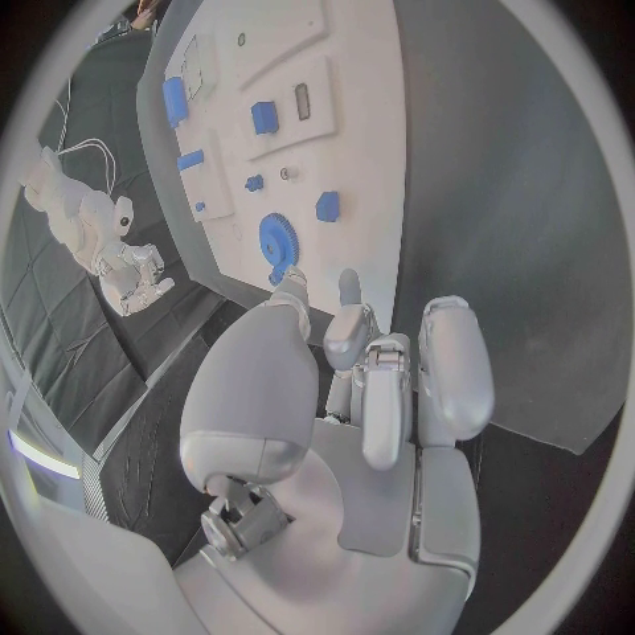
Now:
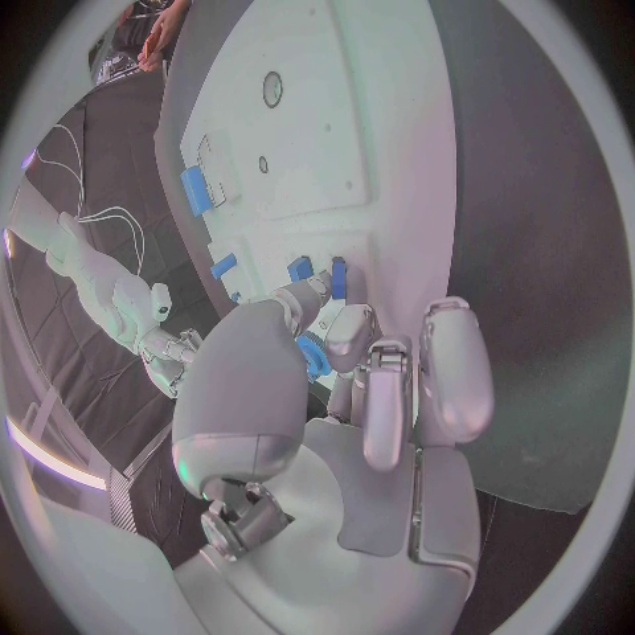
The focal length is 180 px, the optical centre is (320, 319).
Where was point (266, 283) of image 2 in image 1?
[232, 173]
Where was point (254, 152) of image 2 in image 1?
[235, 35]
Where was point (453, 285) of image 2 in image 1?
[410, 86]
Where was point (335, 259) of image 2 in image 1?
[298, 89]
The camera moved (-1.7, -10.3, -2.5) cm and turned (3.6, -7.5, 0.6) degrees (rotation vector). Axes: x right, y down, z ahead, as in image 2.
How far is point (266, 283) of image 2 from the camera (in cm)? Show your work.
Same point in image 1: (232, 173)
Lens distortion: too large to triangulate
Depth ≈ 24.3 cm
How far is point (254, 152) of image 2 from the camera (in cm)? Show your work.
Same point in image 1: (235, 35)
Lens distortion: too large to triangulate
Depth ≈ 12.7 cm
